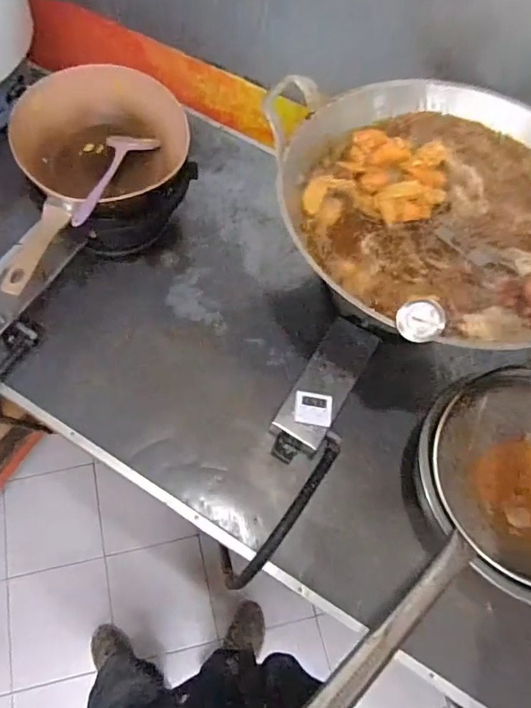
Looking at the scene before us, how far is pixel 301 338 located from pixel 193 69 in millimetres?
791

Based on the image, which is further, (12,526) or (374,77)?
(12,526)

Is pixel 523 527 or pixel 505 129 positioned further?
pixel 505 129

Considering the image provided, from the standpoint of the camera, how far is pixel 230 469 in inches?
31.10

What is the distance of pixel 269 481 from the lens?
0.78m

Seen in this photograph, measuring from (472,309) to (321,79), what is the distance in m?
0.62

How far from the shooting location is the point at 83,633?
1.30 m

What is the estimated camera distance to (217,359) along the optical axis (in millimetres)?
870

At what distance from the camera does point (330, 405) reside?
772 millimetres

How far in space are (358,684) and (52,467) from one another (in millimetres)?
1211

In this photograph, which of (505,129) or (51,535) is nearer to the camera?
(505,129)

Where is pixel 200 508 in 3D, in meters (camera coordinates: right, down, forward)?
(-0.109, 0.253, 0.741)

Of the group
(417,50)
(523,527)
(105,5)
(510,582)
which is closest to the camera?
(510,582)

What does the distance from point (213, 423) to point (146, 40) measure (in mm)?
1020

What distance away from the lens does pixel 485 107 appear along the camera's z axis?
0.84 m

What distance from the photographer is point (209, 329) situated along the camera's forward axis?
88.6cm

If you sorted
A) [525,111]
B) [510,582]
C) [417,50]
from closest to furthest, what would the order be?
[510,582] → [525,111] → [417,50]

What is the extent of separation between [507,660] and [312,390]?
1.586 feet

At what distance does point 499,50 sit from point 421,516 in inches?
33.34

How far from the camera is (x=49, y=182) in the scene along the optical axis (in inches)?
32.64

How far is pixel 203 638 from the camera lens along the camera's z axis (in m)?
1.33

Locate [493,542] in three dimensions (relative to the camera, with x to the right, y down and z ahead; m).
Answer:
(0.319, 0.272, 0.704)

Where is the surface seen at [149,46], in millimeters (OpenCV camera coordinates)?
(-308, -789, 1191)
